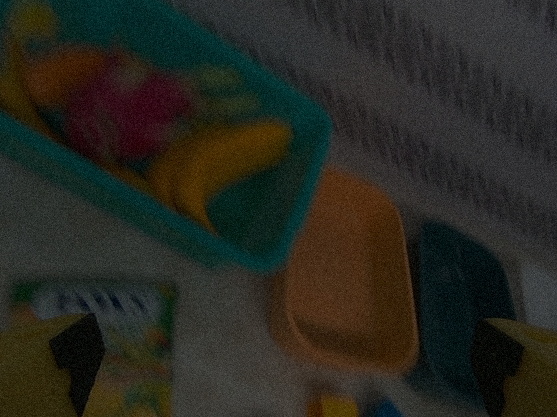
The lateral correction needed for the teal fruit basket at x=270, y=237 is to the left.
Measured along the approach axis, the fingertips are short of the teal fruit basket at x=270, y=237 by two hundred forty-three millimetres.
